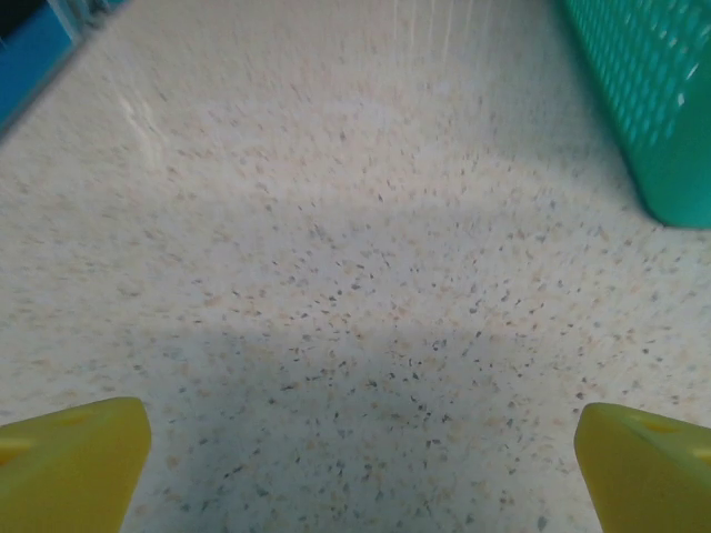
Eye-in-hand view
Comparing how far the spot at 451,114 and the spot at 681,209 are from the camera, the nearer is the spot at 681,209.
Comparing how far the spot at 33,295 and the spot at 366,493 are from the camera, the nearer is the spot at 366,493.
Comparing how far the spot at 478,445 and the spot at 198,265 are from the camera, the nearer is the spot at 478,445.
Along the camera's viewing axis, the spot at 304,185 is twenty-four centimetres out.
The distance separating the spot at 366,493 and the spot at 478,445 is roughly four centimetres.
